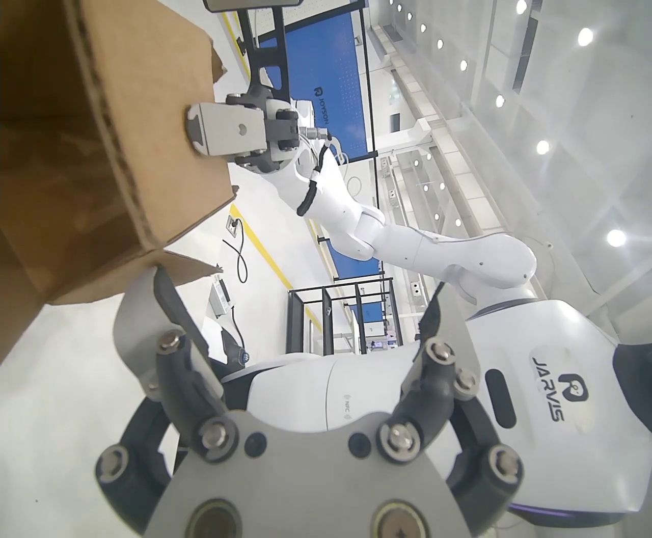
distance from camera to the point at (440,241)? 0.46 meters
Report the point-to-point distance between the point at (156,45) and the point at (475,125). 5.92 meters
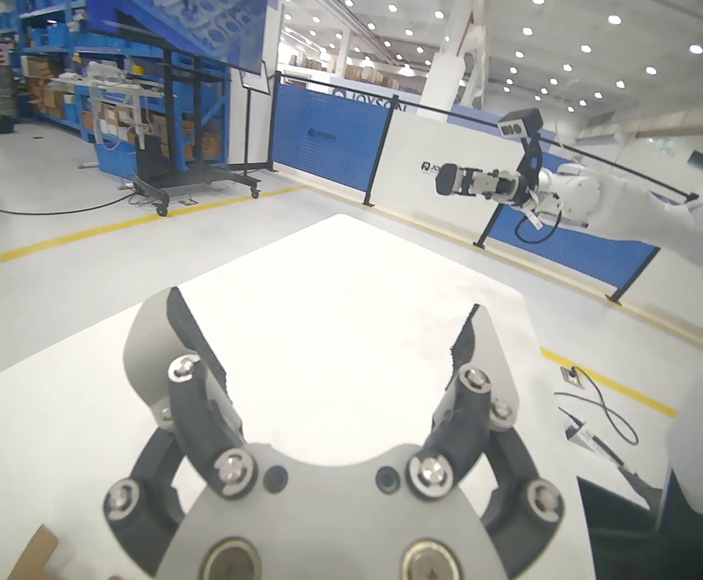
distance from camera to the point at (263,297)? 0.42 meters
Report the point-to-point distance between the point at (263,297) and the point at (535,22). 6.42 meters
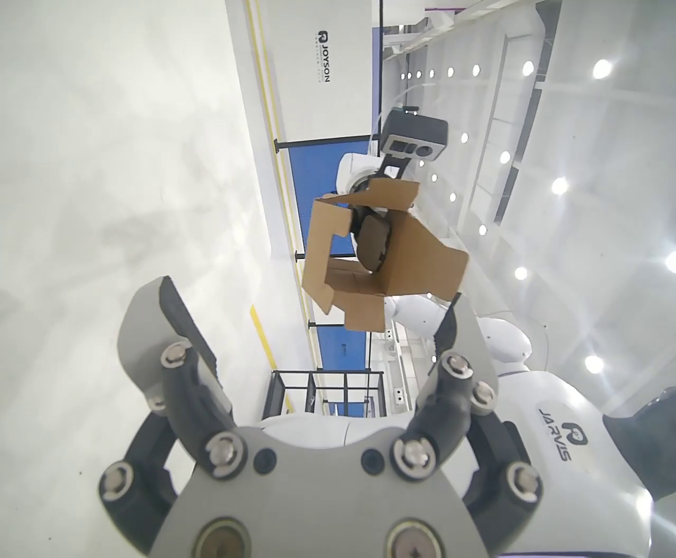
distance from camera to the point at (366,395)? 3.40 meters
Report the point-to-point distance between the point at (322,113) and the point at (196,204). 2.84 meters
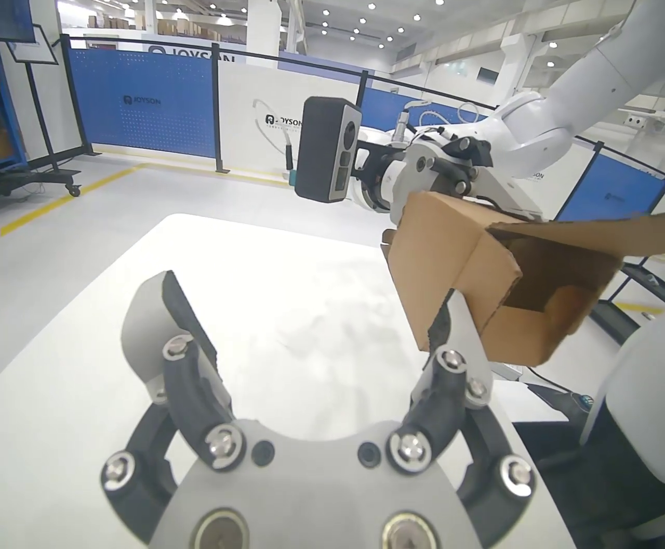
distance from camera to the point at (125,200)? 1.94 meters
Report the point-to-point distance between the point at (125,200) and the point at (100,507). 2.39 meters
